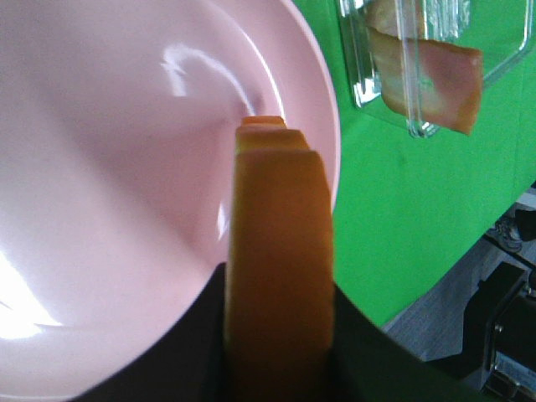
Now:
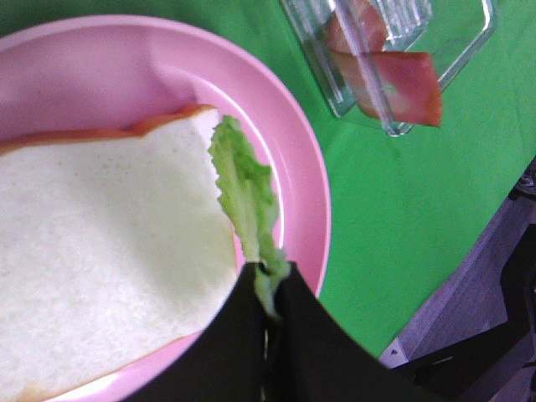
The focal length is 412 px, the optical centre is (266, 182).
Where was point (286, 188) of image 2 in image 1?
hidden
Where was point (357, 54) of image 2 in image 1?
[402, 38]
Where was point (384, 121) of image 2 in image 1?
[410, 118]
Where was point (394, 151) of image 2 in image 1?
[400, 157]
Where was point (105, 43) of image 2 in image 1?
out of view
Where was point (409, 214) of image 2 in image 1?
[399, 226]
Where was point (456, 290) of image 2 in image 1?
[401, 314]
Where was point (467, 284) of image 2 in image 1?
[413, 310]
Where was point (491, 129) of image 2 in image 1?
[490, 158]
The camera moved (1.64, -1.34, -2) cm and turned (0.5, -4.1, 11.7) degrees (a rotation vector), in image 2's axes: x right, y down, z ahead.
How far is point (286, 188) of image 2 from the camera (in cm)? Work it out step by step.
Match in image 1: hidden, so can't triangulate
Depth ≈ 23.4 cm
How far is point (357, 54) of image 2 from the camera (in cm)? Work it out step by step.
Match in image 1: (402, 38)
Lens distortion: small
With the camera's turn undone = (402, 38) rotated by (-0.5, 4.1, -11.7) degrees = (402, 11)
Parallax in x = 402 − 357 = 45 px
Pixels from centre = 402 − 266 = 136 px
Depth = (focal length × move right − pixels from centre × move ahead) / parallax = (412 × 1.64 − 136 × (-2)) / 45 = (675.68 − (-272)) / 45 = 947.68 / 45 = 21.1 cm
